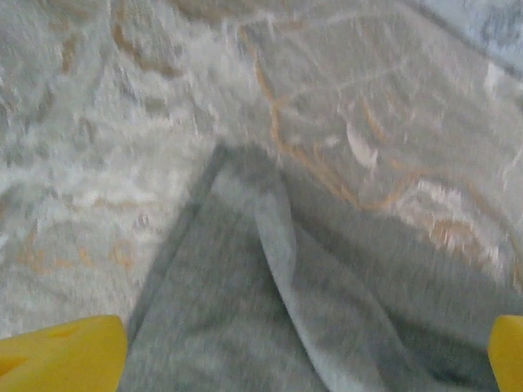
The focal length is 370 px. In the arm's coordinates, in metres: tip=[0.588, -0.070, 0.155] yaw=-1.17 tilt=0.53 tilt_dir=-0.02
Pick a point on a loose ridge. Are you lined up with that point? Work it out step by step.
Loose ridge: at (280, 255)
Going straight down, the gripper lands at: (256, 265)
Error right in the image ≈ 0.011 m
Error up in the image ≈ 0.007 m
Image right, in the arm's axes = (cos(yaw), sin(yaw)) = (cos(-1.17), sin(-1.17)) = (0.390, -0.921)
Image up, in the arm's axes = (-sin(yaw), cos(yaw)) = (0.921, 0.390)
Move = error right * image right + error up * image up = 0.011 * (0.390, -0.921) + 0.007 * (0.921, 0.390) = (0.011, -0.007) m
Target = tip + move = (0.588, -0.070) + (0.011, -0.007) = (0.599, -0.077) m
Distance to move = sqrt(0.011^2 + (-0.007)^2) = 0.013 m
Lined up (within 0.02 m)? 0.013 < 0.02, so yes
